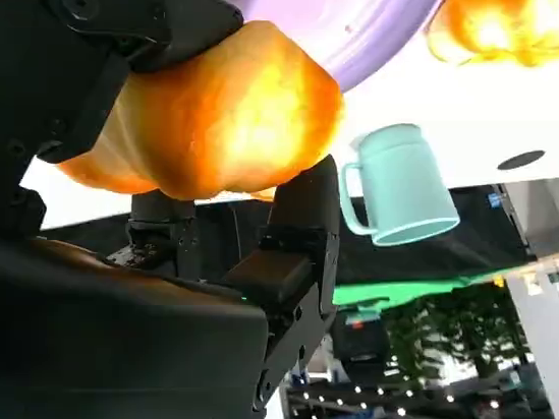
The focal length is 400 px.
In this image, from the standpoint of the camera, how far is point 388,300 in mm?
1057

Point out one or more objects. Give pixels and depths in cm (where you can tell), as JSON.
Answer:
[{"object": "plate", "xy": [356, 15], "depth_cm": 21.7}, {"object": "bread", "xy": [219, 116]}]

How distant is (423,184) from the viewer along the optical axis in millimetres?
339

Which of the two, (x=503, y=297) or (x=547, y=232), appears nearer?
(x=547, y=232)

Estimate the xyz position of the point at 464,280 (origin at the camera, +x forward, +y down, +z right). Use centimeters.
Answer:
(92.2, 16.4, 42.8)

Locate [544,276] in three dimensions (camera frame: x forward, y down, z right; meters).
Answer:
(2.048, 0.344, 1.362)

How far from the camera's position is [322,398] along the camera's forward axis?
3.95 metres

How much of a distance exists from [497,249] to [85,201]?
88.8 centimetres

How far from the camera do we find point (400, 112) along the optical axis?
339mm

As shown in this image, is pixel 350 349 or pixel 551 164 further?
pixel 350 349

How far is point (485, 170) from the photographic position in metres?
0.53

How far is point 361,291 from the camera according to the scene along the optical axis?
33.84 inches

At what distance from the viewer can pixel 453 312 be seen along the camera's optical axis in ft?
12.43

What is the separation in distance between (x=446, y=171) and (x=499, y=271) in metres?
0.56

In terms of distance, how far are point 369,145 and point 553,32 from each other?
0.18 m

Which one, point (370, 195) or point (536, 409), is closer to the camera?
point (370, 195)

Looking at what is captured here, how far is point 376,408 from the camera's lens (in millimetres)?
4045

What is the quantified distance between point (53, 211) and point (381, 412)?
14.363 ft
